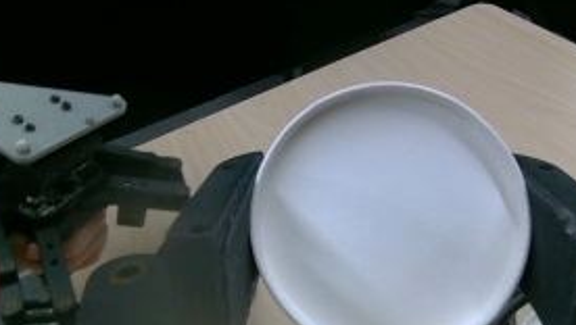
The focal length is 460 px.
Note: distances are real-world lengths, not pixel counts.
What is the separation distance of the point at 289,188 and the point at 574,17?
4.887 ft

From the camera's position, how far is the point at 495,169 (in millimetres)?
81

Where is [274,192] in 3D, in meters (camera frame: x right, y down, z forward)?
(-0.002, 0.006, 0.087)

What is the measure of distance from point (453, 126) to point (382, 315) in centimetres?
3.8

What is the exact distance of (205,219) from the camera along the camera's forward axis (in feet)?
0.245

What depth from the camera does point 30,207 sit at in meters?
0.260

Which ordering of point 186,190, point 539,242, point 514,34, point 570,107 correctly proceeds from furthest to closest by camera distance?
point 514,34, point 570,107, point 186,190, point 539,242

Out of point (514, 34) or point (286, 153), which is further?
point (514, 34)

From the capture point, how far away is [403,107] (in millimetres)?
84

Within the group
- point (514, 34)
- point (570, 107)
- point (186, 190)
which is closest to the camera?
point (186, 190)

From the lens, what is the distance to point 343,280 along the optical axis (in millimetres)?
83

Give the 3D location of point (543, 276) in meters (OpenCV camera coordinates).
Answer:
(0.046, 0.021, 0.077)

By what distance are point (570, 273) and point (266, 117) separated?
461 mm

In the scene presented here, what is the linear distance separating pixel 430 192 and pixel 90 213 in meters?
0.265

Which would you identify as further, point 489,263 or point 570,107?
point 570,107

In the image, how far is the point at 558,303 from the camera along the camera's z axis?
0.239 ft

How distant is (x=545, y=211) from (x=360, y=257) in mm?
34

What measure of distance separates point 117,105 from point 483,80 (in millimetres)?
383

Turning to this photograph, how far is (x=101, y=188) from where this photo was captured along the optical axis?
287 millimetres

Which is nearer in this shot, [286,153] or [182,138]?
[286,153]

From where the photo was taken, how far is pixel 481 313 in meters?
0.078

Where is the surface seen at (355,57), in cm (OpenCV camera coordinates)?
(8.7, -13.3, 56.6)

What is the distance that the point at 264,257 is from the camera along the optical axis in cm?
8.4
